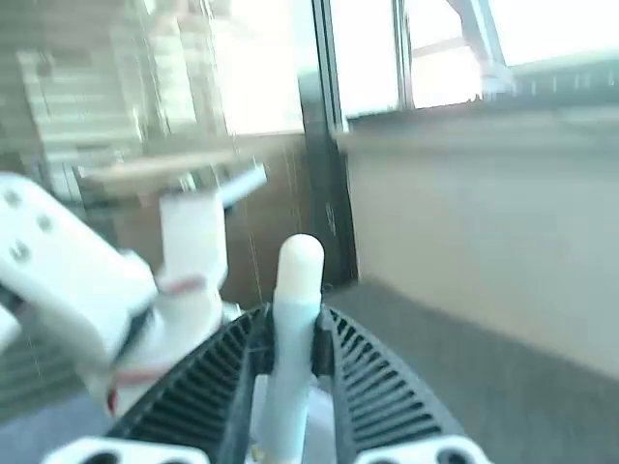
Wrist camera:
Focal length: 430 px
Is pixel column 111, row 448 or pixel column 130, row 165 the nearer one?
pixel column 111, row 448

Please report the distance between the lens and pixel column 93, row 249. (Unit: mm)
140

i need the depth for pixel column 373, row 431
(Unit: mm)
81

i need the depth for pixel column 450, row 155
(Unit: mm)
578

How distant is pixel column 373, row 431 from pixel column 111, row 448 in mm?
45

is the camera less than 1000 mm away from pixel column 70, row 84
yes

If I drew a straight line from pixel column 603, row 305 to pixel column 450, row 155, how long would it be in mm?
249

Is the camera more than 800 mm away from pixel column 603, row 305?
no

